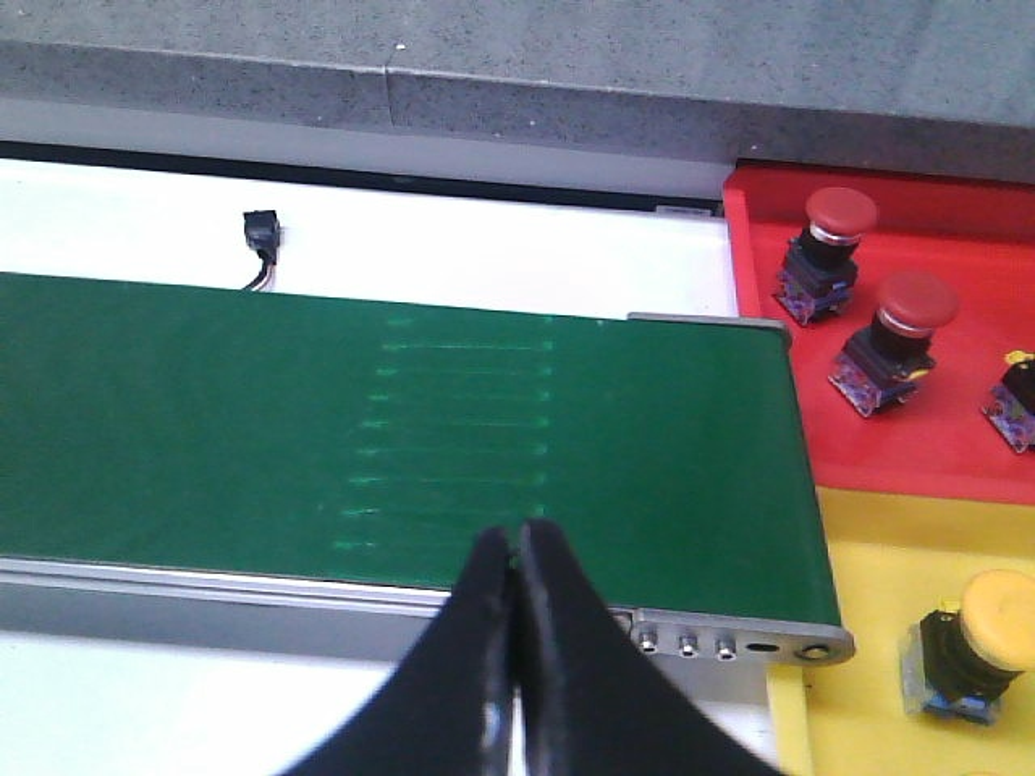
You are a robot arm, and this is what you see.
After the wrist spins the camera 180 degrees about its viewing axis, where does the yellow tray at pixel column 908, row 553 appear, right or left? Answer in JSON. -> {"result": "left"}
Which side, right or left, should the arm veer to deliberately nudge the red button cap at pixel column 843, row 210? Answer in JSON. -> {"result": "right"}
